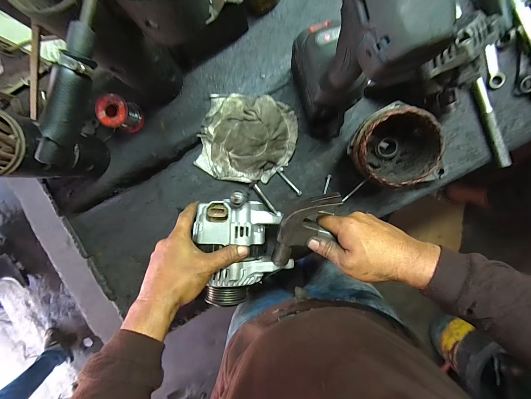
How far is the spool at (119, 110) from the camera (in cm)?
44.0
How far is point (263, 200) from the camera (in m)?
0.463
